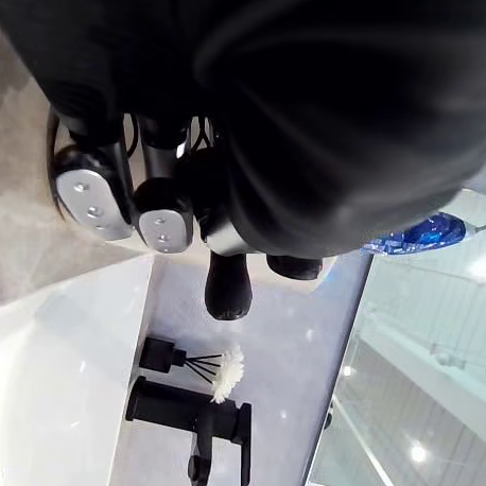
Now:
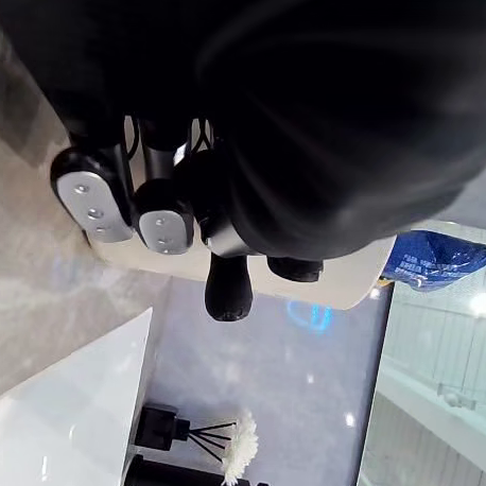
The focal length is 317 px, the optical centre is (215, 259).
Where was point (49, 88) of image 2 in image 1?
on the gripper
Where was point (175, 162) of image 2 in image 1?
on the gripper
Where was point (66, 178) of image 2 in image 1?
on the gripper
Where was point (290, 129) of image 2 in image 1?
on the gripper
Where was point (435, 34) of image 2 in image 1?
on the gripper
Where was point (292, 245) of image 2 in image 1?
on the gripper
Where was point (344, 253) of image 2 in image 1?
on the gripper
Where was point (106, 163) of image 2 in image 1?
on the gripper
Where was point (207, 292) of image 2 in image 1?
on the gripper
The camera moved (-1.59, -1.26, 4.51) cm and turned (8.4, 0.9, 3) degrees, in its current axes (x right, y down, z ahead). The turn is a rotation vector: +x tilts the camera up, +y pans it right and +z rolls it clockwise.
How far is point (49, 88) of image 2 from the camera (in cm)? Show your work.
Same point in image 1: it moves with the camera, so can't triangulate
Estimated depth ≈ 6.8 cm
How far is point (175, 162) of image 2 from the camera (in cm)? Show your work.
Same point in image 1: it moves with the camera, so can't triangulate
Estimated depth ≈ 11.3 cm
